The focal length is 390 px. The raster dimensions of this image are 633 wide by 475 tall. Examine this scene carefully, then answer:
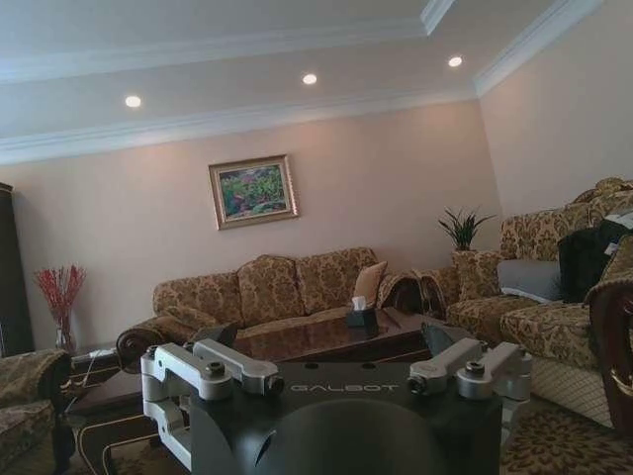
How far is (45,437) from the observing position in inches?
81.23

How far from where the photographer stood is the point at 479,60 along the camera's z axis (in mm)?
3835

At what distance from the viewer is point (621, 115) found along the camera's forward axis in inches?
107.18

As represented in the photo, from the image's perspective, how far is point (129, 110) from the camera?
3498 millimetres

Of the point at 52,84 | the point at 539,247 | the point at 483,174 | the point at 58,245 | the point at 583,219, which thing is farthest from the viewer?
the point at 483,174

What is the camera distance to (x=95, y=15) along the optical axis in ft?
7.869

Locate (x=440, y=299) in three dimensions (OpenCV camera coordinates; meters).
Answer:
(0.923, 0.419, 2.759)

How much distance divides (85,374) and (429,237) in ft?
10.859

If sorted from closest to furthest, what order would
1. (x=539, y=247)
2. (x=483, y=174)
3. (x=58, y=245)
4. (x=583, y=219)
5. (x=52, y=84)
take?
(x=583, y=219)
(x=539, y=247)
(x=52, y=84)
(x=58, y=245)
(x=483, y=174)

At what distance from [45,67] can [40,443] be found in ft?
8.035

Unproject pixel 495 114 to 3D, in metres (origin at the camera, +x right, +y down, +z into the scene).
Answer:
(1.941, -1.336, 4.059)

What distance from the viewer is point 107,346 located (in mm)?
3191

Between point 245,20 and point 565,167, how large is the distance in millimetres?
2856

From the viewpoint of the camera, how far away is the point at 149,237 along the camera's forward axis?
373.1cm

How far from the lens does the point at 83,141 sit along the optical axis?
3.705m

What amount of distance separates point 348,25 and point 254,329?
8.429 feet

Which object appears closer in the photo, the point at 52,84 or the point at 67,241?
the point at 52,84

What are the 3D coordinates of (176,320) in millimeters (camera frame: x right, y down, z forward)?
(-1024, 605, 2940)

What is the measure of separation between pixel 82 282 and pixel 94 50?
6.719 feet

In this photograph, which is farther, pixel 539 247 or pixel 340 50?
pixel 340 50

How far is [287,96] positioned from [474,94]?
6.902ft

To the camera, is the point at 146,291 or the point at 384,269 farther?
the point at 146,291

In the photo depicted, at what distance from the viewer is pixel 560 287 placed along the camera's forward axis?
202.2 centimetres
